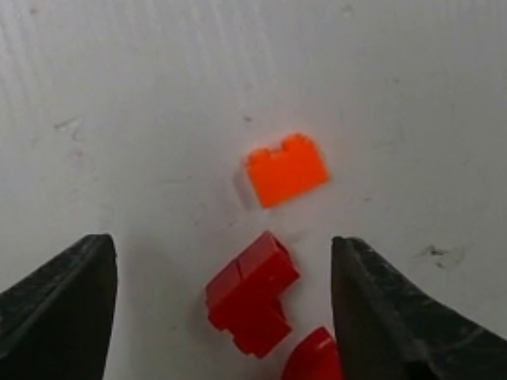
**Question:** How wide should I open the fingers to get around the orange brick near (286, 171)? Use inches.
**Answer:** 0.5 inches.

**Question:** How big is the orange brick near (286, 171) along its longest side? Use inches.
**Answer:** 0.7 inches.

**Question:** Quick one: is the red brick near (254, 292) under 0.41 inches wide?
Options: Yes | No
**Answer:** No

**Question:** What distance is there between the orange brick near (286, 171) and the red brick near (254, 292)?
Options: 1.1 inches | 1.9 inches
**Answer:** 1.1 inches

